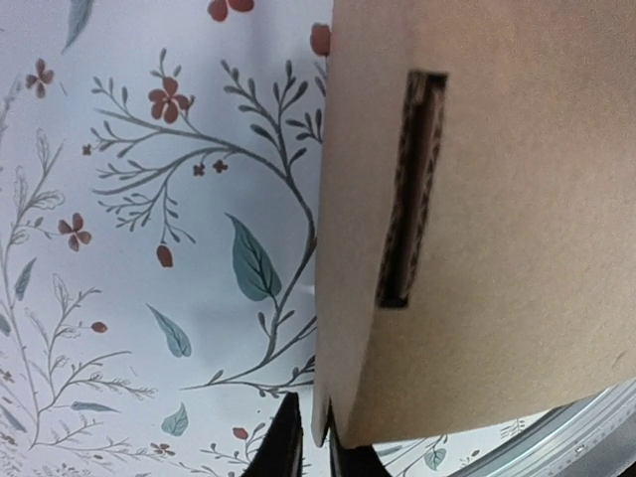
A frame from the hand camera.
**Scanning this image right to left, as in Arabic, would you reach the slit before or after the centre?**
Before

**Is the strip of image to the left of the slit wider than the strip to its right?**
Yes

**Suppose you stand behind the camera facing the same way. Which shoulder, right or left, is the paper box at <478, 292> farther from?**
Left

